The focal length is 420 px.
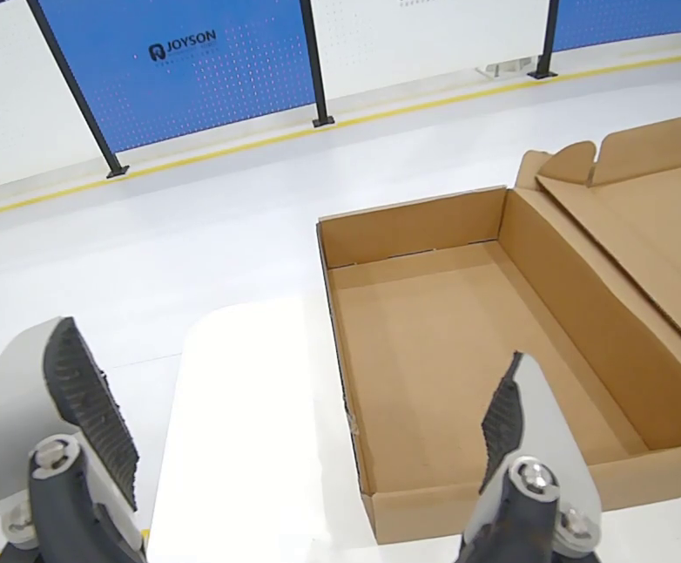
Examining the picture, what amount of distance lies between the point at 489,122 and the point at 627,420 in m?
2.31

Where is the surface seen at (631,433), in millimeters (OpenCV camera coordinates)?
(216, 112, 314)

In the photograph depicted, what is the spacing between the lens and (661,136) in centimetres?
48.0

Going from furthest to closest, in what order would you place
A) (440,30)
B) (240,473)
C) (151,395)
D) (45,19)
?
(440,30)
(45,19)
(151,395)
(240,473)

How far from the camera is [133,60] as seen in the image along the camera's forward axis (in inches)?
90.36

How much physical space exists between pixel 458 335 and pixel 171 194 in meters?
2.20

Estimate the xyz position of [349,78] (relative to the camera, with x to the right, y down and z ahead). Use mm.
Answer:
(49, -1197, 2617)

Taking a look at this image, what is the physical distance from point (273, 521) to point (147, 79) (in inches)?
105.79

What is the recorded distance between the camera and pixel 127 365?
1376mm

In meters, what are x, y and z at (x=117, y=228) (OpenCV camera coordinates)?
(-1.153, -0.282, 2.075)

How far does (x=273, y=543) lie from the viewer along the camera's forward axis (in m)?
0.27

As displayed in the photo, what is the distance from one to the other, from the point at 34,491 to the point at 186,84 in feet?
9.05

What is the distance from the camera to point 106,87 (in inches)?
91.97

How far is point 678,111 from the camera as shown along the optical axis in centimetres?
219.7

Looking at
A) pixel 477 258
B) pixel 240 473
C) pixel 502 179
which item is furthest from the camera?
pixel 502 179

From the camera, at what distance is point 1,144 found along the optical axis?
237.5 centimetres

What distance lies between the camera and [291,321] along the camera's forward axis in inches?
17.55

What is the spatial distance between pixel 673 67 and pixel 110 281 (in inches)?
129.88

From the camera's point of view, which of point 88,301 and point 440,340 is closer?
point 440,340

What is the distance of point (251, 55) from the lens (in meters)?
2.41

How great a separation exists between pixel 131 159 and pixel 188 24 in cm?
84.7

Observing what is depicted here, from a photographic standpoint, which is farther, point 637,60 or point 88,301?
point 637,60
